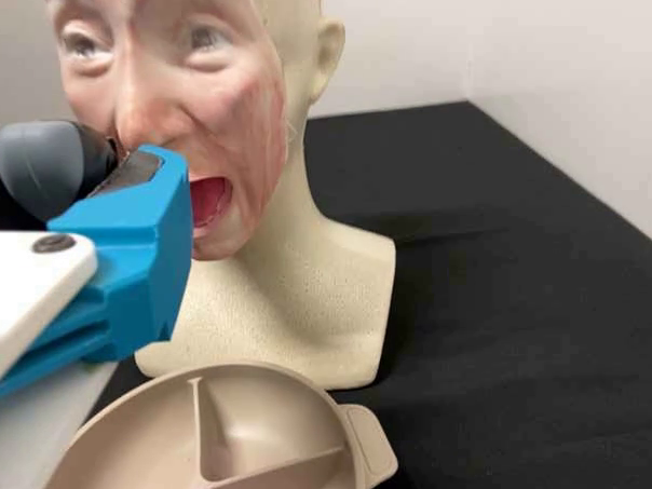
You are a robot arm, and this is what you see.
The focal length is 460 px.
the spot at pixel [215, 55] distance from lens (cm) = 21.4
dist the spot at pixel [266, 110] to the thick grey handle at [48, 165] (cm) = 15.2
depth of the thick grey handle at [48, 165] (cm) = 9.2
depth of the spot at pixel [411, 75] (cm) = 89.6
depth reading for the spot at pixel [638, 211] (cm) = 46.3
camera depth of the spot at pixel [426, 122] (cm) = 82.4
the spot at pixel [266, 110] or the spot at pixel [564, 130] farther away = spot at pixel [564, 130]
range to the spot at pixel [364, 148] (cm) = 76.2
